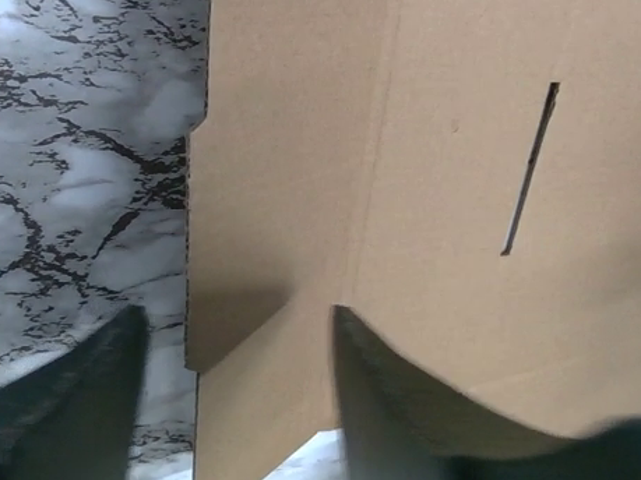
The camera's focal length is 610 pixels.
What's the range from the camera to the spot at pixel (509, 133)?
190 mm.
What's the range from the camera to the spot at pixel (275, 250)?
150 mm.
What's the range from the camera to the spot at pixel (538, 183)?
208 mm.
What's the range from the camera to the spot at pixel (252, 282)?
147 mm.
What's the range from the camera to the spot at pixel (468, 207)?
196 mm.
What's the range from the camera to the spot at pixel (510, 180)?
200 mm.
